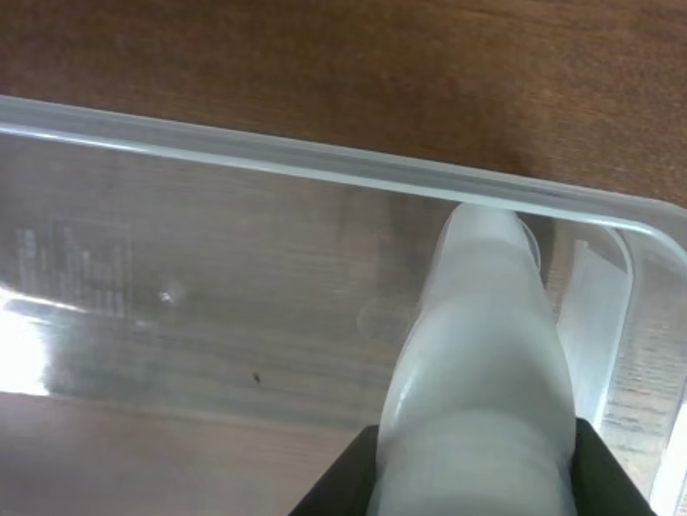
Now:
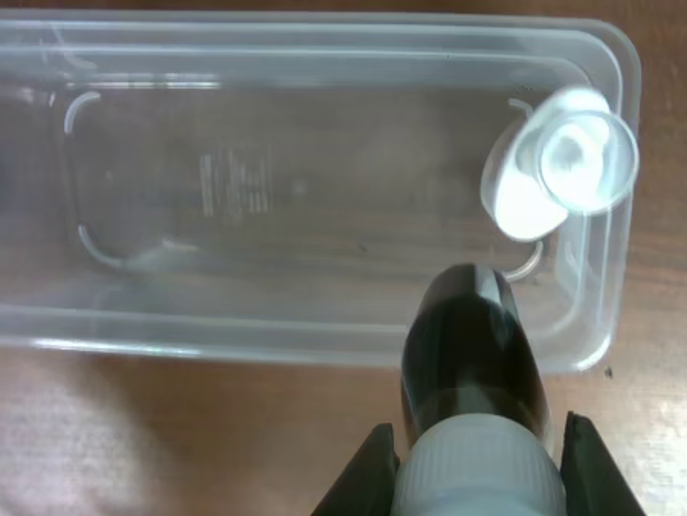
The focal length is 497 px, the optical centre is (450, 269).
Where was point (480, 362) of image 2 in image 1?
on the gripper
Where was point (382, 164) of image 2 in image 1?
[296, 270]
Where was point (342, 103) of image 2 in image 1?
[242, 178]
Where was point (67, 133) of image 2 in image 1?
out of view
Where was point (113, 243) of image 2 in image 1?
out of view
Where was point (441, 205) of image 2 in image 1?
[378, 334]
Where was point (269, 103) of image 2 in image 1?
[129, 164]
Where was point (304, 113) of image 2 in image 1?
[183, 186]
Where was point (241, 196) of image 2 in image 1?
[84, 292]
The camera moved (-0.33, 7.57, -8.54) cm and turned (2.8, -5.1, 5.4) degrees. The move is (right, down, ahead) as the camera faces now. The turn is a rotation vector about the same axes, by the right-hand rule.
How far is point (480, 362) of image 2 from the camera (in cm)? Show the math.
Same point in image 1: it moves with the camera, so can't triangulate
Estimated depth ≈ 9.4 cm
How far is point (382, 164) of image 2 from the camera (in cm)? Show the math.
Same point in image 1: (296, 270)
Lens distortion: small
With the camera's turn undone = (296, 270) rotated by (-2.8, 5.1, -5.4) degrees = (345, 306)
Shift in y = 306 − 164 = 142 px
Pixels from centre = 306 − 269 = 37 px
Depth = (focal length × move down − pixels from centre × move ahead) / shift = (497 × 7.57 − 37 × (-8.54)) / 142 = (3762.29 − (-315.98)) / 142 = 4078.27 / 142 = 28.7 cm
